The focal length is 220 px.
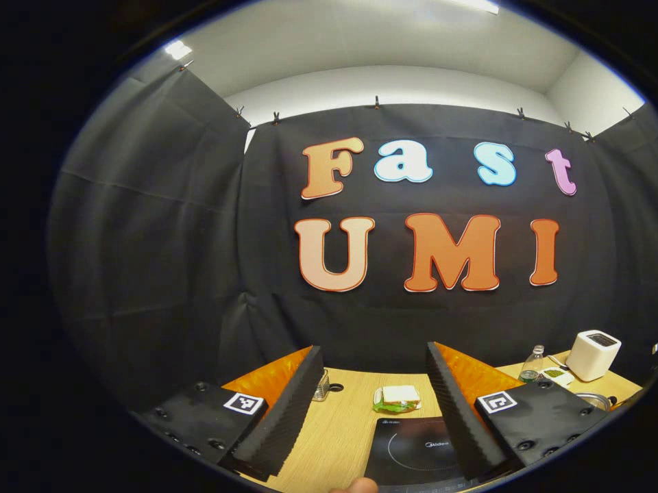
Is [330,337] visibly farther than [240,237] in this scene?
No

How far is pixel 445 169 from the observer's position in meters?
0.72

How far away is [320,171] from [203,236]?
22.31 inches

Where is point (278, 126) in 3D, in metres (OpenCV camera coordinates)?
(-0.335, -0.794, 1.093)

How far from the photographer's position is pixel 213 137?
75.4 centimetres

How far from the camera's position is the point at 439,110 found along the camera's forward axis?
767mm

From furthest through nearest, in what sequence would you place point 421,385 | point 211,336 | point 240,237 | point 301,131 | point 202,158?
point 301,131
point 240,237
point 202,158
point 211,336
point 421,385

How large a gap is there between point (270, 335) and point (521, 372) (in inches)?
35.85

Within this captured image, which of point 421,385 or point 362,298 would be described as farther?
point 362,298

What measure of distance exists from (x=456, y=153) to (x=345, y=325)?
2.950 ft

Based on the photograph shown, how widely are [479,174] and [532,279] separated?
0.52 meters

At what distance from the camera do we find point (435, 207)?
0.71 m

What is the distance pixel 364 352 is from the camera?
2.406ft

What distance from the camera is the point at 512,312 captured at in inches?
22.05

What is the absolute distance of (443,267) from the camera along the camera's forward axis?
0.66 m

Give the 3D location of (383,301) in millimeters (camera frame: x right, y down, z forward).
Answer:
(187, 222, 731)

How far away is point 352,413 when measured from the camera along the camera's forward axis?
17.32 inches

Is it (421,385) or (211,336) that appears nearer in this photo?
(421,385)

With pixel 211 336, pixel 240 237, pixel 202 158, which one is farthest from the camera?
pixel 240 237

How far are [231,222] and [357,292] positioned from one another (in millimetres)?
613

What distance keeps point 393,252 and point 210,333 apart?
716mm

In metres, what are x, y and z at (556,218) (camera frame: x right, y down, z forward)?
(0.903, -0.137, 0.514)

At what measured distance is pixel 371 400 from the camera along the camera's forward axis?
1.637 feet
